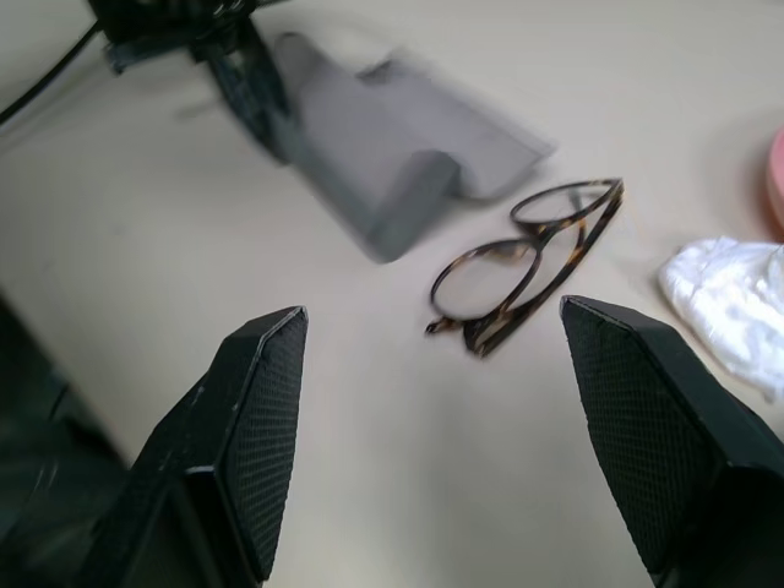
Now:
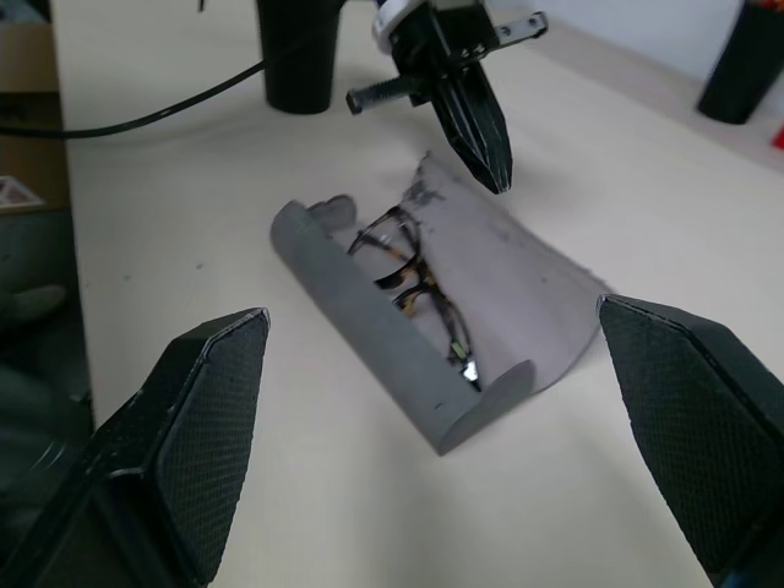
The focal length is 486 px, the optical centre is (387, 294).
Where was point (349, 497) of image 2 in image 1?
[347, 382]
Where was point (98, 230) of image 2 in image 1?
out of view
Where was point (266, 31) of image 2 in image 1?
out of view
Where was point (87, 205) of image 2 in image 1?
out of view
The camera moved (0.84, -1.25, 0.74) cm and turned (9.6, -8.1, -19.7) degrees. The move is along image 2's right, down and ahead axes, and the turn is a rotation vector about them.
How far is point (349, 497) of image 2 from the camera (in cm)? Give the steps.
Match in image 1: (347, 382)
Lens distortion: small
With the camera's turn undone = (347, 382) rotated by (-9.6, 8.1, 19.7) degrees = (372, 459)
Parallax in y = 459 - 497 = -38 px
Pixels from centre = 459 - 294 = 165 px
Depth = (focal length * move down - pixels from centre * move ahead) / parallax = (486 * (-1.25) - 165 * 0.74) / (-38) = (-607.5 - 122.1) / (-38) = -729.6 / (-38) = 19.2 cm
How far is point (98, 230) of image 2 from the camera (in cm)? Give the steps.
Match in image 1: out of view, so can't triangulate
Depth ~ 28.5 cm
